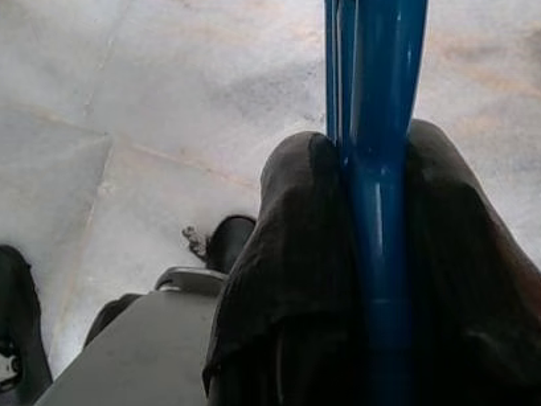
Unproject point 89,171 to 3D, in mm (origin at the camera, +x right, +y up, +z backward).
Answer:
(-216, 39, -643)

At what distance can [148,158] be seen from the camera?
64.1cm

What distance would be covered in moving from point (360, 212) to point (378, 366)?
1.9 centimetres

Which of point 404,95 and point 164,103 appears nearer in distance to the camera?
point 404,95

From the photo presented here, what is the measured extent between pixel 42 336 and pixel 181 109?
0.319m

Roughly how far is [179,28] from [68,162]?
208mm

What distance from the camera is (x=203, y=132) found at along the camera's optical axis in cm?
64.5

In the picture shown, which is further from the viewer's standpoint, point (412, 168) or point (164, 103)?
point (164, 103)

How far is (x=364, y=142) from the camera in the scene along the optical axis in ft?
0.228

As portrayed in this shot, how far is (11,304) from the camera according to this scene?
62.3 centimetres

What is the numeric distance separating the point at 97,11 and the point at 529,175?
0.559 metres

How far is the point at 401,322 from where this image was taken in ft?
0.215

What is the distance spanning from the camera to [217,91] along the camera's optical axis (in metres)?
0.641

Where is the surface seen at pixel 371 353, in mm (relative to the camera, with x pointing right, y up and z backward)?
(12, -18, -65)

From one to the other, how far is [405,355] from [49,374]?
0.671 m

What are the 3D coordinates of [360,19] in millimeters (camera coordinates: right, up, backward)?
(11, 23, -66)

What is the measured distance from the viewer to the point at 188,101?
0.641 metres

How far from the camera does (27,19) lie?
2.092 feet

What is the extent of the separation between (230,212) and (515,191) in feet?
1.127

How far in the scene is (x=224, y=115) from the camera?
2.115 feet
